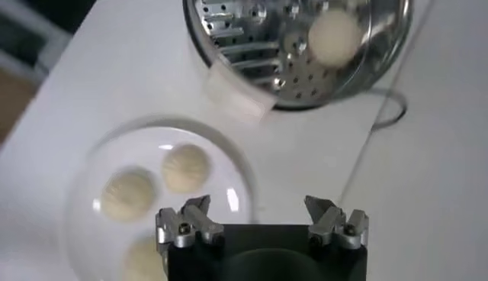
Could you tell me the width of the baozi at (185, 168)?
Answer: 7.8 centimeters
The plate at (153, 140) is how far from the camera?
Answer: 41.0 centimeters
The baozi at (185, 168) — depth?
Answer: 41.3 centimeters
